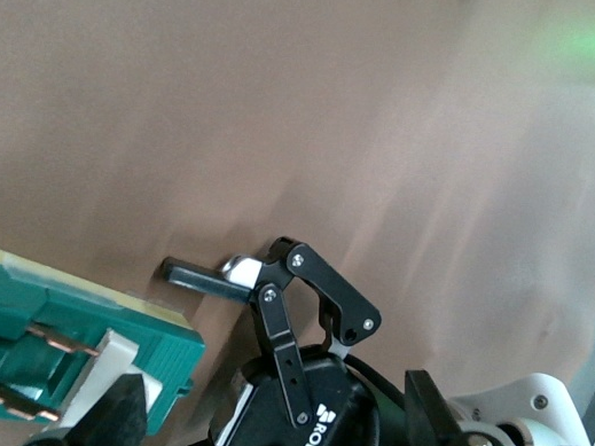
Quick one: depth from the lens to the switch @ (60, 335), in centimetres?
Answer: ~14.1 cm.
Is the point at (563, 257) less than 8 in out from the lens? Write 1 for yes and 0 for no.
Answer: 0
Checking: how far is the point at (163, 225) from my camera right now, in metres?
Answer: ~0.190 m.
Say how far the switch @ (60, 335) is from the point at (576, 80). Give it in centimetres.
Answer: ~41.0 cm.
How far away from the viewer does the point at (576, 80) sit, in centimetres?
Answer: ~36.3 cm.
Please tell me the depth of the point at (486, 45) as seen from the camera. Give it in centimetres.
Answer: ~28.3 cm.
